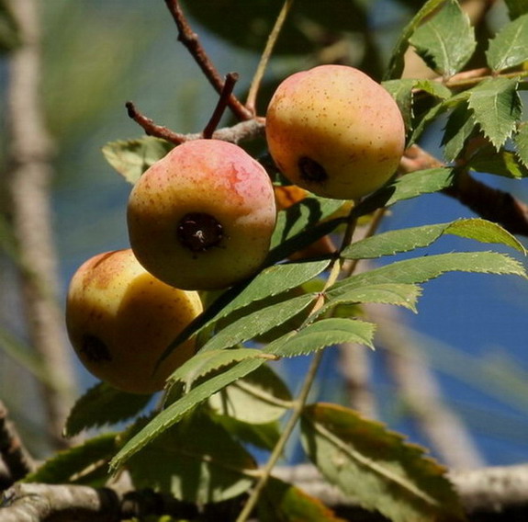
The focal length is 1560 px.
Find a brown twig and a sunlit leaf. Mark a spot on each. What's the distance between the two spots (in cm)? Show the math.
Brown twig: at (220, 105), depth ≈ 31.1 cm
Sunlit leaf: at (428, 238), depth ≈ 29.4 cm
Offset in the image plane ≈ 4.8 cm
Depth offset = 31.1 - 29.4 = 1.7 cm
Distance = sqrt(offset in the image plane^2 + depth offset^2) = sqrt(4.8^2 + 1.7^2) = 5.1 cm
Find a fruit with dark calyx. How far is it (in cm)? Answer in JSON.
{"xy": [203, 215], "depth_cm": 29.8}
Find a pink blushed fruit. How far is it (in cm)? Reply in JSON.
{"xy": [127, 323], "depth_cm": 32.1}
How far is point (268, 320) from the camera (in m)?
0.28
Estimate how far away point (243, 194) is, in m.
0.30
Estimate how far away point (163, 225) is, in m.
0.30
